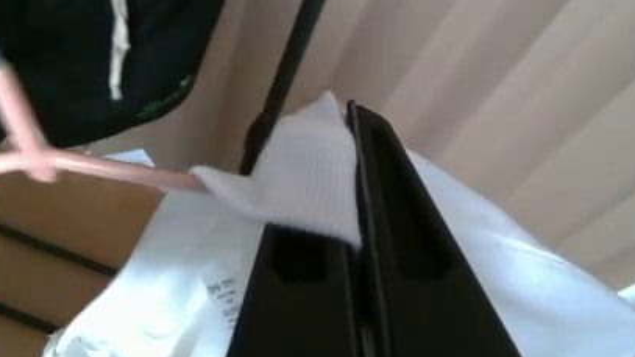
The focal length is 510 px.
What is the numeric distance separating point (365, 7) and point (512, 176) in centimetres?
50.9

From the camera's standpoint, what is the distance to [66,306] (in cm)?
115.7

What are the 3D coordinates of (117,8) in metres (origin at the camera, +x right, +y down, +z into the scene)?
(-0.198, -0.168, 0.487)

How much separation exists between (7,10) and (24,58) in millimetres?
87

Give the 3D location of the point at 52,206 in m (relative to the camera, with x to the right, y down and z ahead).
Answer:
(-0.669, 0.070, 1.269)

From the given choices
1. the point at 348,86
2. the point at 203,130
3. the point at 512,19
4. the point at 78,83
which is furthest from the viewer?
the point at 203,130

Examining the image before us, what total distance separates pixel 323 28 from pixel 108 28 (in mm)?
500

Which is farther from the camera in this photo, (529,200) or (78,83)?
(529,200)

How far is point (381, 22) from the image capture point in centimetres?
91.1

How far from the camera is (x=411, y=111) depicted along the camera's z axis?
3.463 ft

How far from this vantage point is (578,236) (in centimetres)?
122.6

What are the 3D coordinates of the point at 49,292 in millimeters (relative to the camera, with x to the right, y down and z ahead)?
(-615, 260, 1165)

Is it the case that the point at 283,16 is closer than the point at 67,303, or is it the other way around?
the point at 283,16

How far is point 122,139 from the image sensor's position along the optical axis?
129.6 centimetres

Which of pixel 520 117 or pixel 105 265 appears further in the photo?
pixel 105 265

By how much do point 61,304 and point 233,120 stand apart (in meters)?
0.57

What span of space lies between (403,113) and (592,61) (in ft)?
1.17

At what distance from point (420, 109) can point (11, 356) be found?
999mm

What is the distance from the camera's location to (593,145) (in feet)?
3.28

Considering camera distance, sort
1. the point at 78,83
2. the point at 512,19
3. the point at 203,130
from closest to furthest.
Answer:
the point at 78,83
the point at 512,19
the point at 203,130

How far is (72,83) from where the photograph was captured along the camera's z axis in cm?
58.7

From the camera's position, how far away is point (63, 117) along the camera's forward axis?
0.65 meters

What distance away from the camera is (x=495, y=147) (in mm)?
1074
